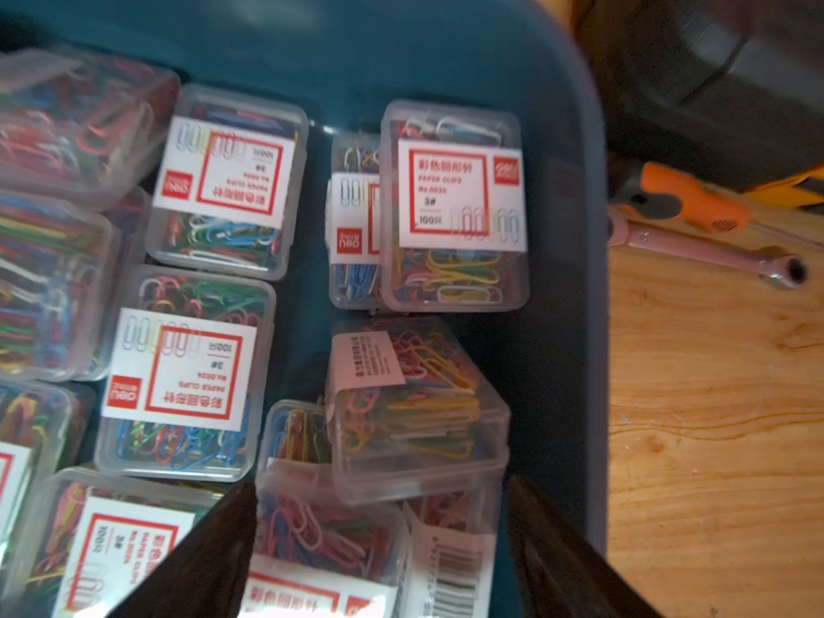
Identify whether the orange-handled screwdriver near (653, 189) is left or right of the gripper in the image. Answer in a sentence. I'd say right.
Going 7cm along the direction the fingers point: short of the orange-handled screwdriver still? Yes.
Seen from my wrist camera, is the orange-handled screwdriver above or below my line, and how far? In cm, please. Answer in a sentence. Moving 5.9cm up aligns it.
